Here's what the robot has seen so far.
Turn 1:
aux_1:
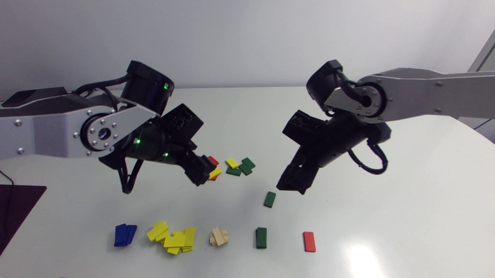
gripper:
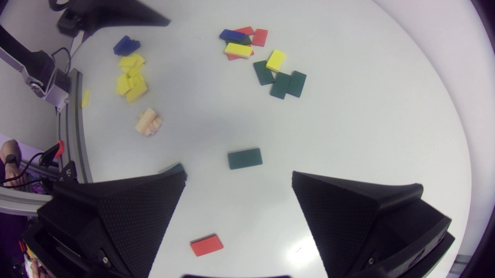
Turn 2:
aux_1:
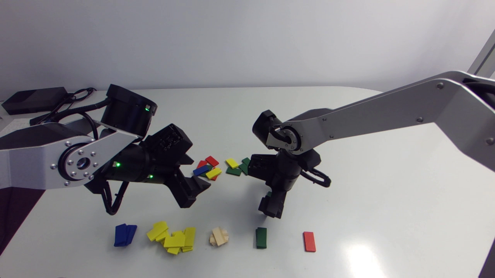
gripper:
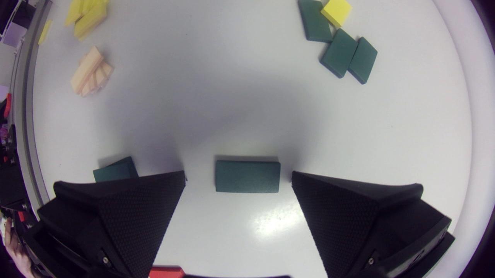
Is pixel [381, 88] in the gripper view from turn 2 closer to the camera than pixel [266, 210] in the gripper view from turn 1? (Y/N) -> Y
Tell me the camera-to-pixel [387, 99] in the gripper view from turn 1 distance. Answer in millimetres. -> 234mm
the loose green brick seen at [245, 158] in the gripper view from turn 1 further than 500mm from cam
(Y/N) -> N
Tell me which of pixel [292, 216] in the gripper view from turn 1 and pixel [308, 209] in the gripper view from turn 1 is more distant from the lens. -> pixel [292, 216] in the gripper view from turn 1
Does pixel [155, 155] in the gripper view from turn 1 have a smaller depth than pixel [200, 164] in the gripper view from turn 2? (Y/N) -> N
